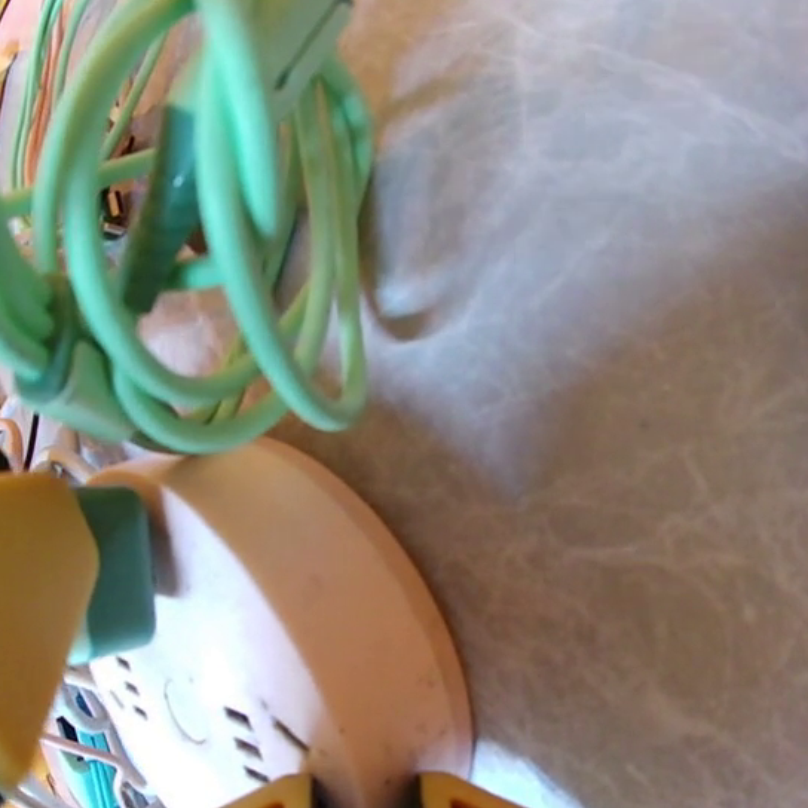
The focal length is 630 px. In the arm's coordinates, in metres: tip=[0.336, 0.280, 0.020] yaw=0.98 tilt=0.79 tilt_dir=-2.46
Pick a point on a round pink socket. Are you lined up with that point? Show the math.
Round pink socket: at (320, 633)
Where the gripper would land if lowered vertically: (381, 773)
Gap right in the image ~ -0.006 m
Gap up in the image ~ 0.026 m
Image right, in the arm's axes = (cos(yaw), sin(yaw)) = (cos(0.98), sin(0.98)) = (0.557, 0.830)
Image up, in the arm's axes = (-sin(yaw), cos(yaw)) = (-0.830, 0.557)
Move = gap right * image right + gap up * image up = -0.006 * (0.557, 0.830) + 0.026 * (-0.830, 0.557) = (-0.025, 0.010) m
Goal = tip + move = (0.336, 0.280) + (-0.025, 0.010) = (0.311, 0.290) m
Distance to move = sqrt((-0.025)**2 + 0.010**2) = 0.027 m
Lined up (within 0.02 m)? 0.027 >= 0.02, so no
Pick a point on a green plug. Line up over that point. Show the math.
Green plug: at (119, 575)
Where the gripper would land if lowered vertically: (381, 773)
Gap right in the image ~ -0.037 m
Gap up in the image ~ 0.030 m
Image right, in the arm's axes = (cos(yaw), sin(yaw)) = (cos(0.98), sin(0.98)) = (0.557, 0.830)
Image up, in the arm's axes = (-sin(yaw), cos(yaw)) = (-0.830, 0.557)
Move = gap right * image right + gap up * image up = -0.037 * (0.557, 0.830) + 0.030 * (-0.830, 0.557) = (-0.046, -0.014) m
Goal = tip + move = (0.336, 0.280) + (-0.046, -0.014) = (0.290, 0.266) m
Distance to move = sqrt((-0.046)**2 + (-0.014)**2) = 0.048 m
Lined up before the move (within 0.02 m)? 0.048 >= 0.02, so no
